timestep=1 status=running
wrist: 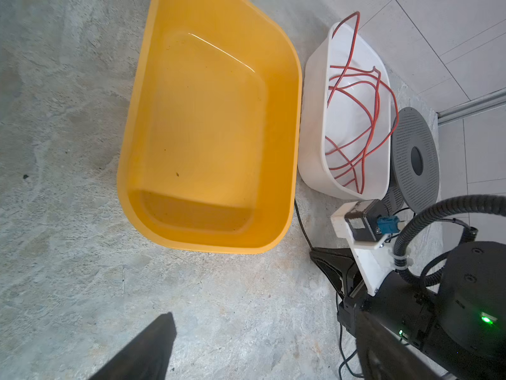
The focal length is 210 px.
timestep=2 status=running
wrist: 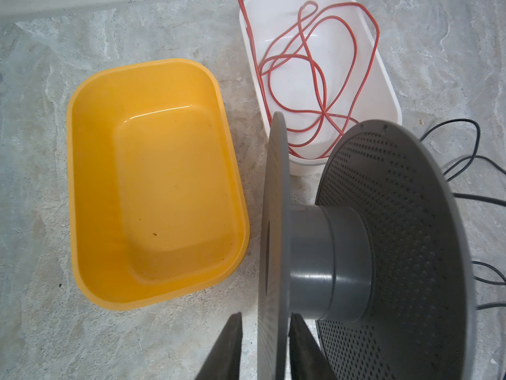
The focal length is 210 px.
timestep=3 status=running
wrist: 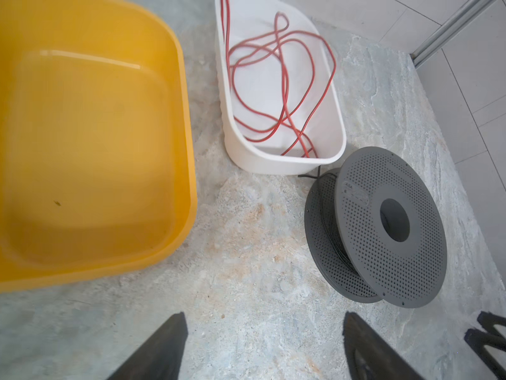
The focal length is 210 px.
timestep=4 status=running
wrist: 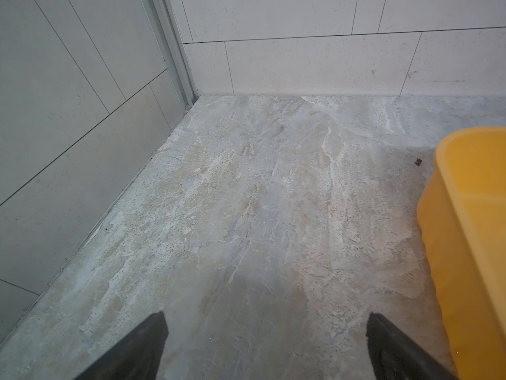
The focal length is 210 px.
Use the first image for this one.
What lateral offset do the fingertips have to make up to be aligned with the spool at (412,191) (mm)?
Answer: 278 millimeters to the right
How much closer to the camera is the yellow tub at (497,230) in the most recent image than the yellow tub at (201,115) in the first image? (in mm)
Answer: 74 millimeters
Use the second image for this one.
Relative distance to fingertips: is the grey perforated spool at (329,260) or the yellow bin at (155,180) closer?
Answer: the grey perforated spool
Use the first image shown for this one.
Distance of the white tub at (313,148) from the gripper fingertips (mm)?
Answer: 236 millimeters
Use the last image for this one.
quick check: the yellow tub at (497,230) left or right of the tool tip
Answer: right
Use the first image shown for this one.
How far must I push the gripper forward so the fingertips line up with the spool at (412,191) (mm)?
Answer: 295 millimeters
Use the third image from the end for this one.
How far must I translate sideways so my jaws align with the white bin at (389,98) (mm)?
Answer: 154 millimeters to the right
